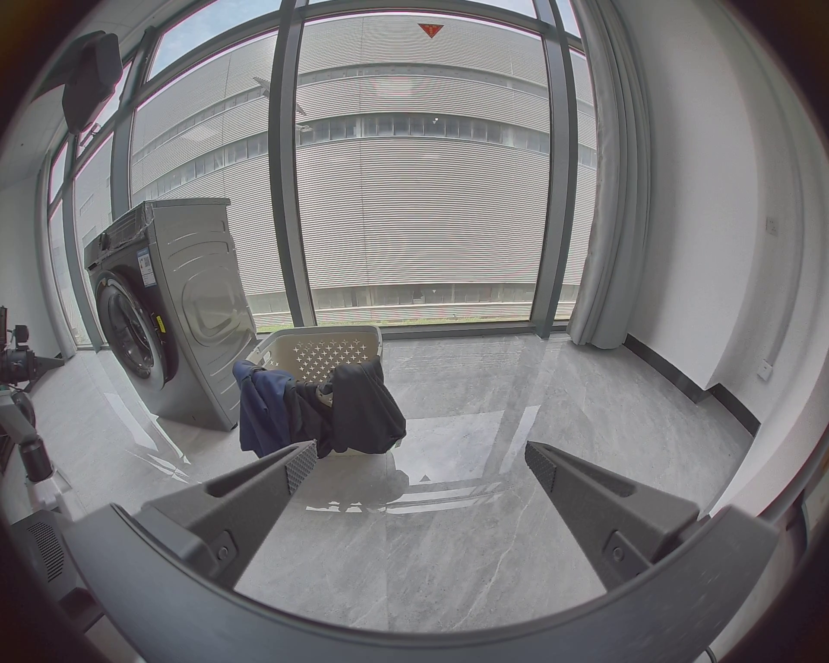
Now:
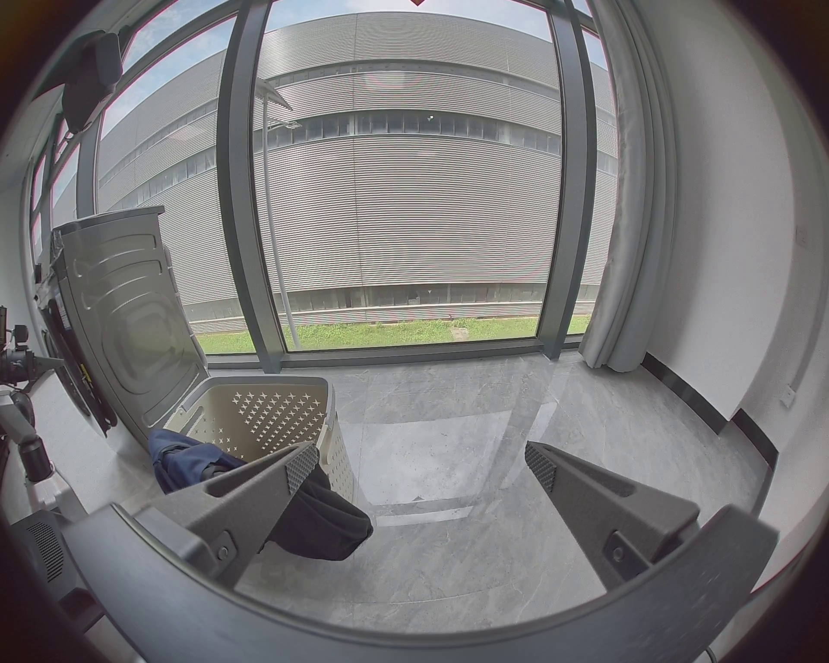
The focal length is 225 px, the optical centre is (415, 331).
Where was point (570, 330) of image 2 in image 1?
[557, 316]
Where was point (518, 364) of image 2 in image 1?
[514, 342]
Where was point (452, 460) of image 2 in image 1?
[460, 403]
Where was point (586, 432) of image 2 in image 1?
[569, 389]
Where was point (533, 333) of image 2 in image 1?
[527, 317]
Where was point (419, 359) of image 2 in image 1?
[431, 335]
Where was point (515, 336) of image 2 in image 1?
[511, 319]
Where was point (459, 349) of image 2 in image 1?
[464, 328]
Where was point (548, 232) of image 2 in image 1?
[537, 231]
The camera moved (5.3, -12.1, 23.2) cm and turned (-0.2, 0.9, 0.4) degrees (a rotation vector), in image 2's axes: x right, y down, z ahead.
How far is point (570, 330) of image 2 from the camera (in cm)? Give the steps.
Same point in image 1: (557, 316)
Lens distortion: too large to triangulate
Depth ~ 116.7 cm
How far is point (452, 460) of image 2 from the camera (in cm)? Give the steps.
Same point in image 1: (460, 403)
Lens distortion: too large to triangulate
Depth ~ 64.2 cm
